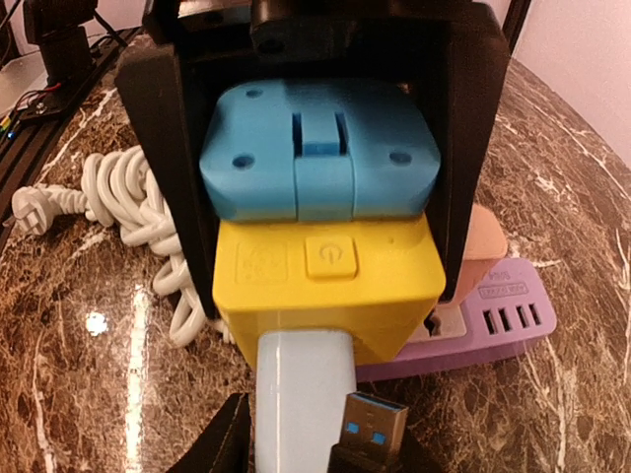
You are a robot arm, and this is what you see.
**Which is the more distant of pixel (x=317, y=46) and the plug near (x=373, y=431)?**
Pixel (x=317, y=46).

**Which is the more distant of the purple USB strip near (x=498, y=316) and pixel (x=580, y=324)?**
Pixel (x=580, y=324).

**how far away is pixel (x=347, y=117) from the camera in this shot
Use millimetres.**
91 millimetres.

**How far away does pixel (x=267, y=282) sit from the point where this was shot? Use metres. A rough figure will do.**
0.08 metres.

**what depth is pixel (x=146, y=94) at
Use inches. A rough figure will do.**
3 inches.

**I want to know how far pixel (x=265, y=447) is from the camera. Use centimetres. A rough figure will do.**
7 centimetres.

